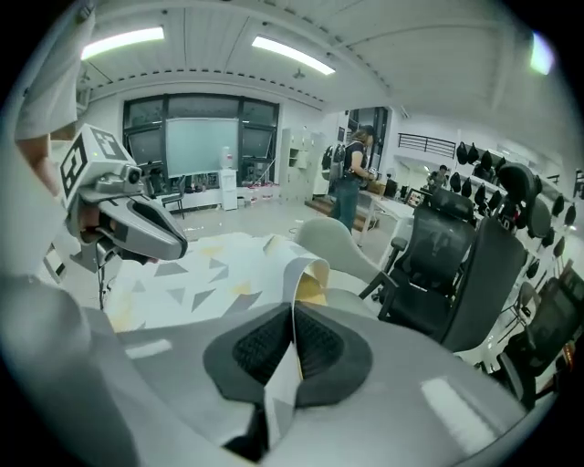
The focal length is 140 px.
**Question:** depth of the point at (221, 122)
[m] Just the number.
**Answer:** 2.43

**Question:** Estimate depth: the point at (205, 169). [m] Just the number.
**Answer:** 2.72

**Question:** Looking at this photo, what's the depth of the grey chair located at (333, 242) (m)? Just the number.
**Answer:** 0.66

**Question:** Which one is more in the foreground, the point at (300, 206) or the point at (319, 232)?
**Answer:** point at (319, 232)

**Question:** Looking at this photo, what's the depth of the point at (234, 156) (m)? Just the number.
**Answer:** 2.94

